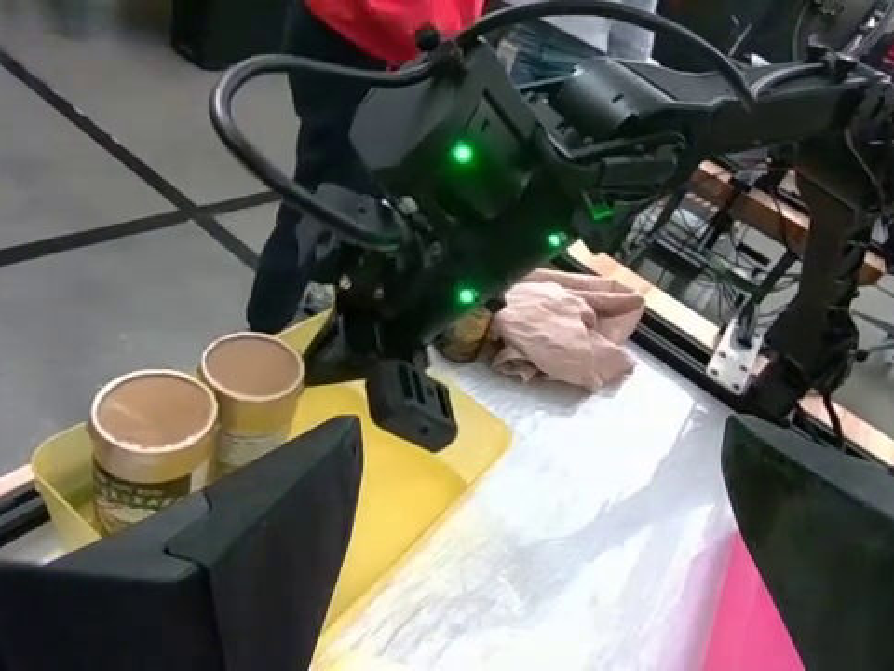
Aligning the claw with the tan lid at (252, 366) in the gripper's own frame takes 15.7 centimetres to the left and 8.3 centimetres down.
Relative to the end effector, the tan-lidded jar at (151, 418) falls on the left.
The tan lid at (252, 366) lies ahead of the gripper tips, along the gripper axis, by 23.9 centimetres.
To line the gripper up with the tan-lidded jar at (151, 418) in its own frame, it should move 18.9 centimetres to the left and 8.9 centimetres down.
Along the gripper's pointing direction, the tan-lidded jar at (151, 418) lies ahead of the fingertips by 18.2 centimetres.
